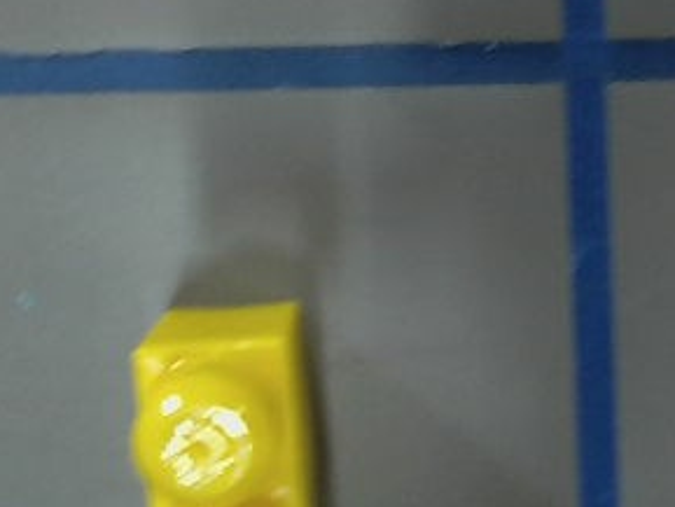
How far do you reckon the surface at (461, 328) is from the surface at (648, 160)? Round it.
around 6 centimeters

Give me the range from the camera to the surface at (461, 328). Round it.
around 26 centimeters

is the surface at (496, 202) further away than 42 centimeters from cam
no

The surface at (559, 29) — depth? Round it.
around 25 centimeters

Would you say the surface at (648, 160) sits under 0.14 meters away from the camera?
no

